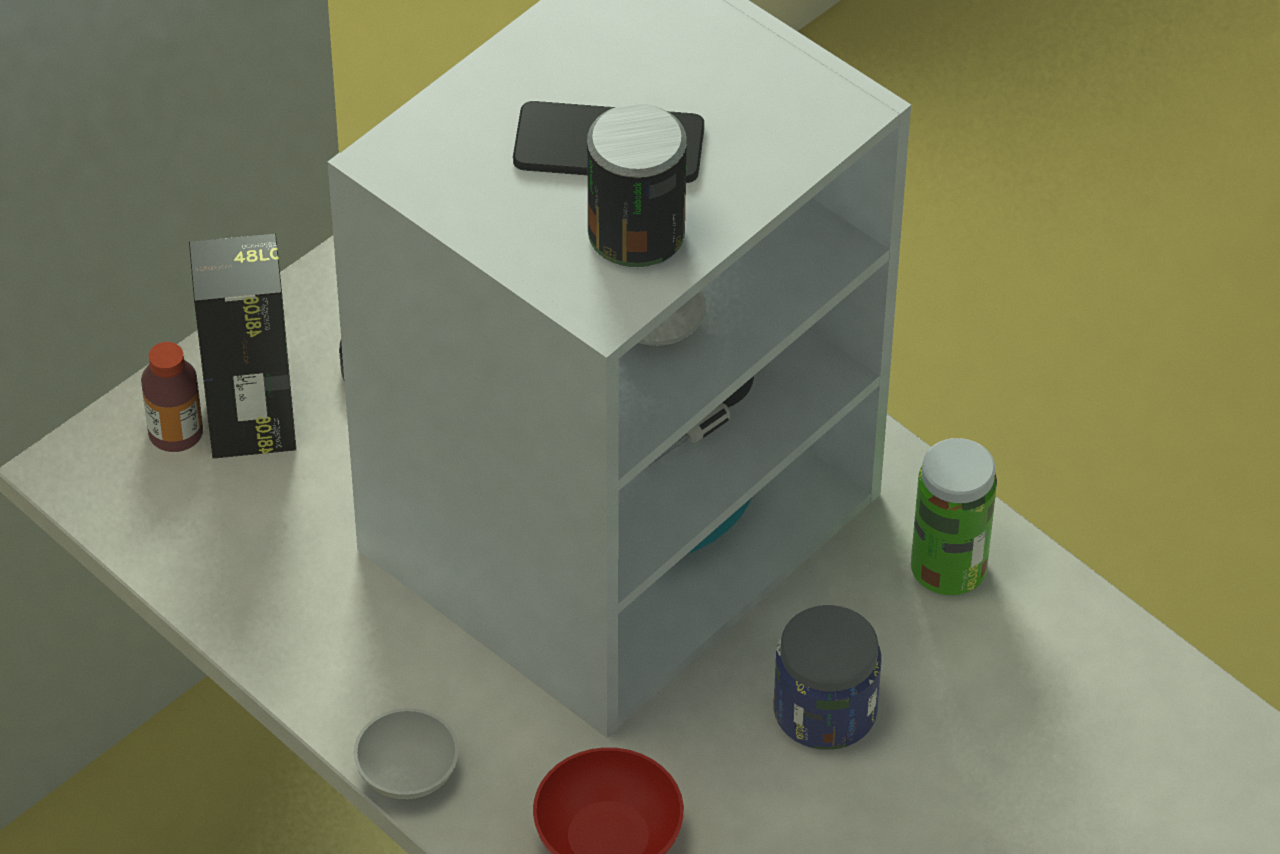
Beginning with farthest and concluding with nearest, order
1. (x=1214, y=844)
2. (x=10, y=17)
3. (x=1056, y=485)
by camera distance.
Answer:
(x=1056, y=485), (x=10, y=17), (x=1214, y=844)

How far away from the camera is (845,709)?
11.433ft

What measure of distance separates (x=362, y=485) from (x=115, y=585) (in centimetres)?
24.6

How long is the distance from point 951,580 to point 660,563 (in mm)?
304

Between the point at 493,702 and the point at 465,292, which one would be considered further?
the point at 493,702

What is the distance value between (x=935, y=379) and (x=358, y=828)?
910 millimetres

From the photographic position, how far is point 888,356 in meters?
3.56

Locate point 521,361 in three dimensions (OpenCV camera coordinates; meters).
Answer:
(-0.091, -0.050, 3.254)

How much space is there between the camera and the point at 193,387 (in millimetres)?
3684

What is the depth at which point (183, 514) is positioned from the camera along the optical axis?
3.69 metres

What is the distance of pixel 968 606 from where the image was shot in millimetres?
3628

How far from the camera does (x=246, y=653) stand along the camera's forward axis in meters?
3.59

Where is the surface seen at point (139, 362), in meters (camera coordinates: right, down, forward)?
(-0.502, -0.065, 4.261)

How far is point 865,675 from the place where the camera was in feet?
11.39

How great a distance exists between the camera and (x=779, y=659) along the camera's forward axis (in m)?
3.49

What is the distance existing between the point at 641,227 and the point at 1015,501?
69.73 inches

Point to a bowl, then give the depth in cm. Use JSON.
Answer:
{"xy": [608, 804], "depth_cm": 349.2}

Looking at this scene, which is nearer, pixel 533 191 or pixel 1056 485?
pixel 533 191
